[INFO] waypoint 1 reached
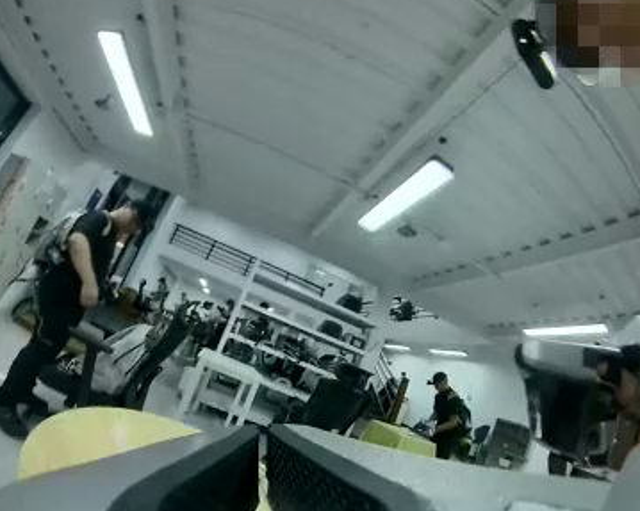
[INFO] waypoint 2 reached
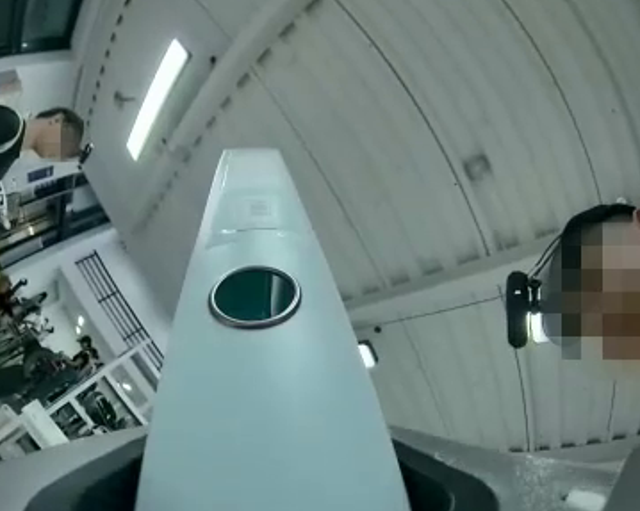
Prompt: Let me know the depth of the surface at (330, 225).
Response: around 7.4 feet

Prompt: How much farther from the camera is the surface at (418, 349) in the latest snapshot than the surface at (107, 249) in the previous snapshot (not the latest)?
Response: 3.0 feet

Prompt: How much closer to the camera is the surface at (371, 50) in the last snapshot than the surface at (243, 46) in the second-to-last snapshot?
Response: 1.1 feet

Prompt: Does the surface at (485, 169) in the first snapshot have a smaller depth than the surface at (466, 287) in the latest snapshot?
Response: no

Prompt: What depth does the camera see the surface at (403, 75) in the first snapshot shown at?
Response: around 6.2 feet

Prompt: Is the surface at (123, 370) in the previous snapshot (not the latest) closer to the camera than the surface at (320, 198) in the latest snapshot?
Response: yes

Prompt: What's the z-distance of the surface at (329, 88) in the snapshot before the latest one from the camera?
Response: around 7.1 feet

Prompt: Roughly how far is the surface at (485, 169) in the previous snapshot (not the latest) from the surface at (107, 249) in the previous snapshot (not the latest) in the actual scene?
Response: around 10.6 feet

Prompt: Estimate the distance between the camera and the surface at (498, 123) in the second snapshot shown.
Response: around 4.9 feet

